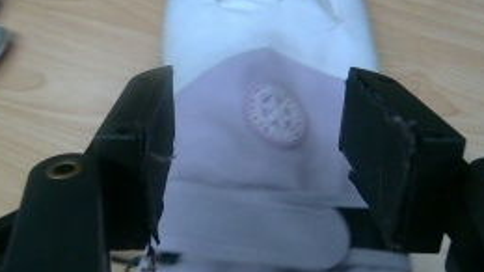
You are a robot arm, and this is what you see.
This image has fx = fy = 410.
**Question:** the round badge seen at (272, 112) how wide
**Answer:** 2.7 centimetres

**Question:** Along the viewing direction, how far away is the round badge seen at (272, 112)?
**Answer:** 16.7 centimetres

